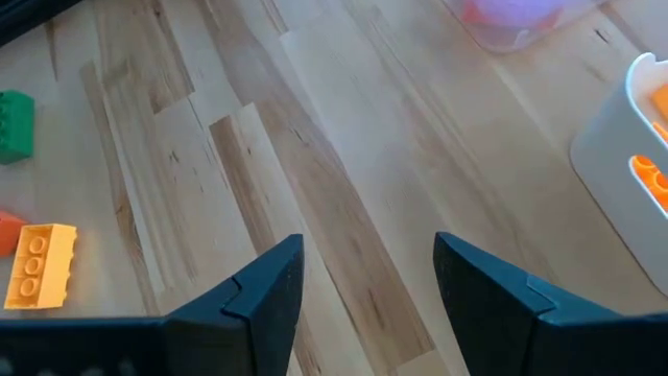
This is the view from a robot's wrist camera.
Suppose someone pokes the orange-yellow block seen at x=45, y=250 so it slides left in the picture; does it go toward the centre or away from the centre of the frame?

Away from the centre.

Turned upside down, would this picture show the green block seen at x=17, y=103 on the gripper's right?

Yes.

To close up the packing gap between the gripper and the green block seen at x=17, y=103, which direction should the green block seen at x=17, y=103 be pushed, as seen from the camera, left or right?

Right.

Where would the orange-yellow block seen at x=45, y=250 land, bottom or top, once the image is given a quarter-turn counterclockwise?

Bottom.

